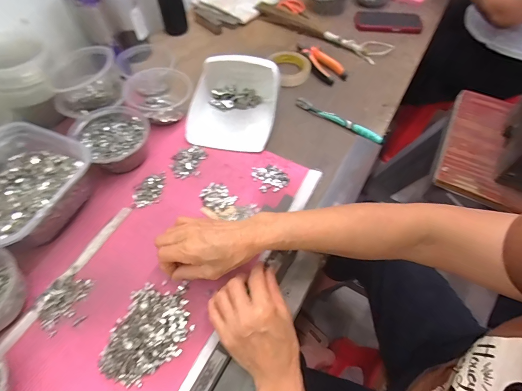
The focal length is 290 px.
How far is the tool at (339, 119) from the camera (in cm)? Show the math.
Edge pixels: (296, 100), (383, 141)
Real size across the view: about 18.6 cm
Size in the image = sqrt((383 - 296)^2 + (141 - 100)^2) = 96 px
Distance = focal length * real size / size in the image = 290 * 18.6 / 96 = 56.2 cm
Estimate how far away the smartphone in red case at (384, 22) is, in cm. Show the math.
Edge pixels: (353, 19), (422, 23)
Real size across the view: about 18.2 cm
Size in the image = sqrt((422 - 353)^2 + (23 - 19)^2) = 69 px
Distance = focal length * real size / size in the image = 290 * 18.2 / 69 = 76.5 cm
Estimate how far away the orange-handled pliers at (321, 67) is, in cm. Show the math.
Edge pixels: (299, 44), (331, 85)
Real size across the view: about 11.6 cm
Size in the image = sqrt((331 - 299)^2 + (85 - 44)^2) = 52 px
Distance = focal length * real size / size in the image = 290 * 11.6 / 52 = 64.7 cm
